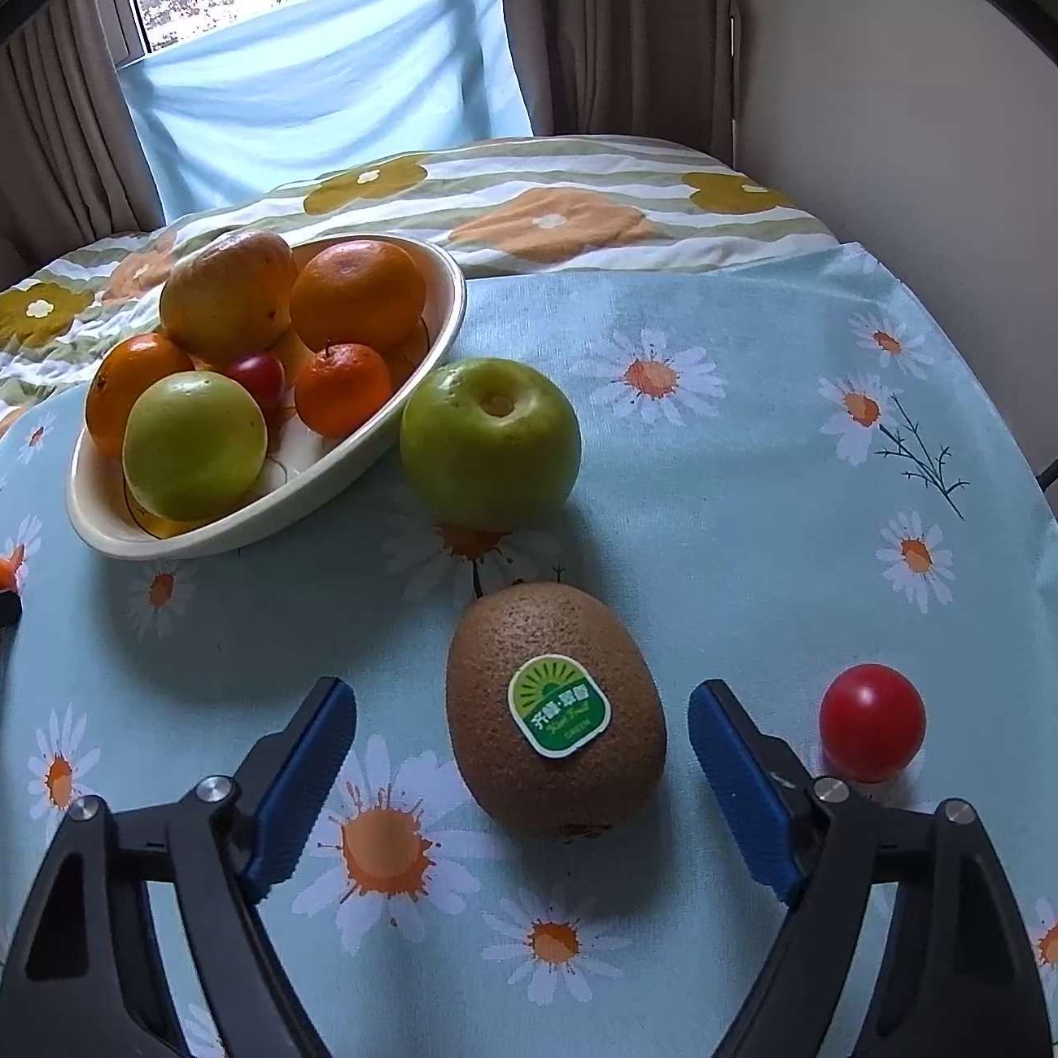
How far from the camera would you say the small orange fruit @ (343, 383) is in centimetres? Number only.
15.5
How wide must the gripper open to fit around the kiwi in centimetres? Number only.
4.7
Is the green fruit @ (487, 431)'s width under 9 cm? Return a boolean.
True
